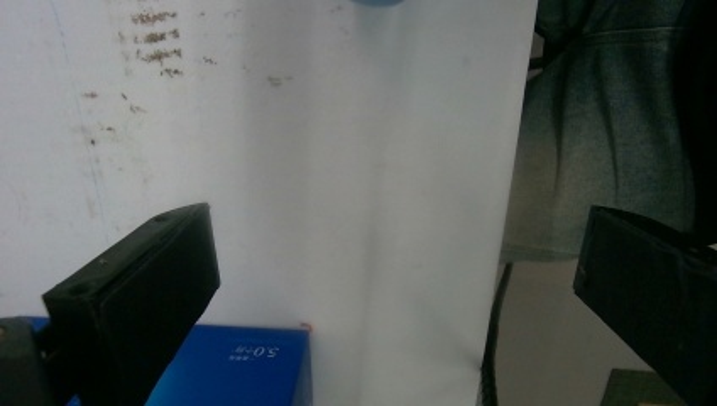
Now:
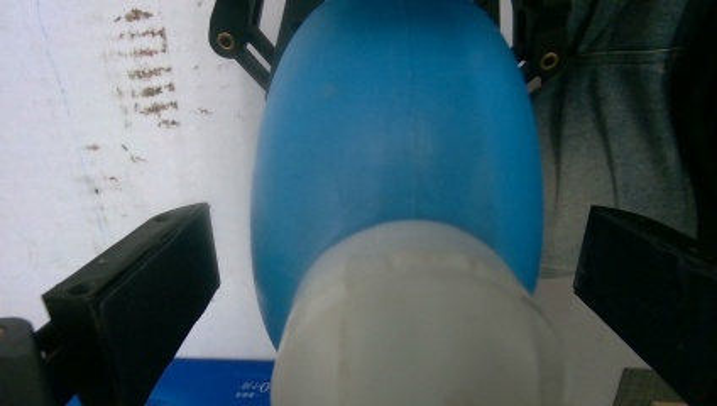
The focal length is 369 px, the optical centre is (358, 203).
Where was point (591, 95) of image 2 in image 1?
[594, 75]
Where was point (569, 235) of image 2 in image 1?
[568, 216]
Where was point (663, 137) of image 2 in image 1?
[665, 117]
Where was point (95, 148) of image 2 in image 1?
[93, 95]
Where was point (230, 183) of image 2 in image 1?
[232, 138]
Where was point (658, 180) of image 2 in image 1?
[658, 161]
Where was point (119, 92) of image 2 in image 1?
[121, 37]
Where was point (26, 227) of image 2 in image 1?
[16, 178]
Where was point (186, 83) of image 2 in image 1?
[192, 30]
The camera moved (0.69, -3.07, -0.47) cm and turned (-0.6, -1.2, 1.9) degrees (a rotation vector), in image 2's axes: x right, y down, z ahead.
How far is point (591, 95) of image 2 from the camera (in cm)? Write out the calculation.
In image 1: (594, 75)
Lens distortion: small
With the camera's turn undone = (594, 75) rotated by (0.6, 1.2, -1.9) degrees = (601, 61)
Disparity in y = 61 - 95 = -34 px
Pixels from centre = 61 - 203 = -142 px
Depth = (focal length * move down - pixels from centre * move ahead) / disparity = (369 * (-3.07) - (-142) * (-0.47)) / (-34) = (-1132.83 - 66.74) / (-34) = -1199.57 / (-34) = 35.3 cm
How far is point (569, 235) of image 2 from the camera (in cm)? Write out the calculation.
In image 1: (568, 216)
Lens distortion: small
With the camera's turn undone = (568, 216) rotated by (0.6, 1.2, -1.9) degrees = (579, 205)
Disparity in y = 205 - 235 = -30 px
Pixels from centre = 205 - 203 = 2 px
Depth = (focal length * move down - pixels from centre * move ahead) / disparity = (369 * (-3.07) - 2 * (-0.47)) / (-30) = (-1132.83 - (-0.94)) / (-30) = -1131.89 / (-30) = 37.7 cm
